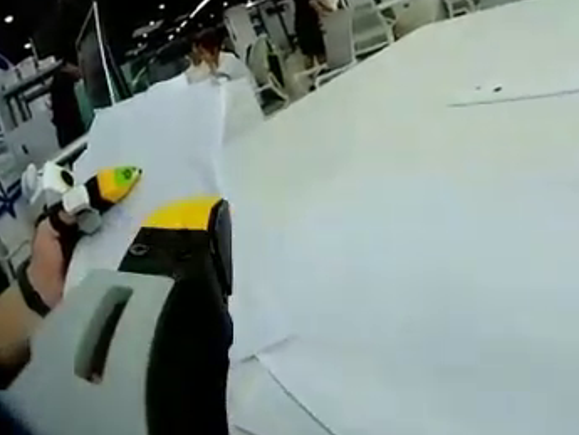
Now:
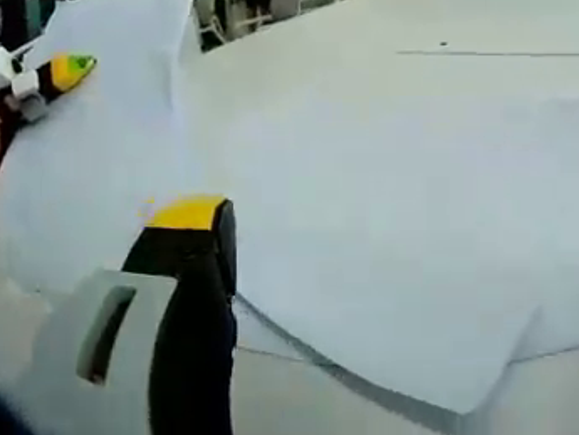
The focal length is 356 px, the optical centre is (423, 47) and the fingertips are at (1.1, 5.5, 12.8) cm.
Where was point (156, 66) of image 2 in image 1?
[199, 168]
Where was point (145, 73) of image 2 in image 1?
[188, 176]
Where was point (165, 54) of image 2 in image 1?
[205, 156]
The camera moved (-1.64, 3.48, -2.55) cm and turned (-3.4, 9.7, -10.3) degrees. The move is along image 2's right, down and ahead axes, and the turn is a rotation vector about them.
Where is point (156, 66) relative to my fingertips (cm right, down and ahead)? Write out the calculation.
Same point in image 1: (199, 168)
Lens distortion: too large to triangulate
Depth ≈ 23.4 cm
Right of the camera ≈ -22.2 cm
Down from the camera ≈ 1.6 cm
From the fingertips = (right, down, depth) − fingertips = (-22.2, 1.6, 23.4) − (1.1, 5.5, 12.8) = (-23.3, -3.9, 10.6) cm
Between the fingers? no
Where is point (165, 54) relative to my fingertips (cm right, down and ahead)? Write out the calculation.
Same point in image 1: (205, 156)
Lens distortion: too large to triangulate
Depth ≈ 24.3 cm
Right of the camera ≈ -21.9 cm
Down from the camera ≈ 0.6 cm
From the fingertips = (right, down, depth) − fingertips = (-21.9, 0.6, 24.3) − (1.1, 5.5, 12.8) = (-23.0, -4.9, 11.5) cm
Between the fingers? no
